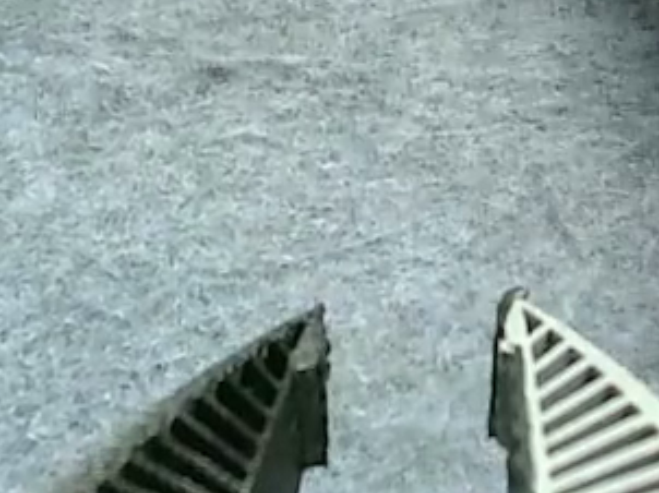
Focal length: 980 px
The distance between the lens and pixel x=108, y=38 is 22.3 centimeters.
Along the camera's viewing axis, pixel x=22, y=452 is 18.3 centimeters out.
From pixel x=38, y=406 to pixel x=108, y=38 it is 8.5 centimeters.
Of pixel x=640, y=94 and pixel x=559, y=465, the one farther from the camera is pixel x=640, y=94.
